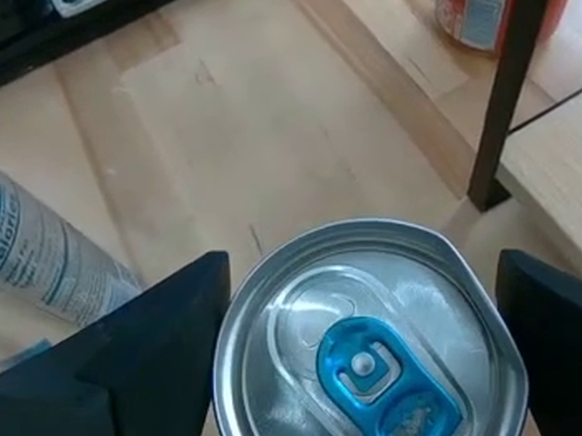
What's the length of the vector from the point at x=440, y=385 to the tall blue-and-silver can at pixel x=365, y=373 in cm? The straight-line distance between the point at x=440, y=385 and the tall blue-and-silver can at pixel x=365, y=373 is 1.3 cm.
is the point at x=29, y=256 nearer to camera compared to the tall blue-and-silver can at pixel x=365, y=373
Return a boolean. False
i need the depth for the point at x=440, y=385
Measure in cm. Seen from the camera, the point at x=440, y=385 lies at a depth of 9.5 cm.
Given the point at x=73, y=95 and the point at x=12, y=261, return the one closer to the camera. Looking at the point at x=73, y=95 and the point at x=12, y=261, the camera sits closer to the point at x=12, y=261.
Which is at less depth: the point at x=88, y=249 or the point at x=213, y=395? Comparing the point at x=88, y=249 with the point at x=213, y=395, the nearer to the camera is the point at x=213, y=395.
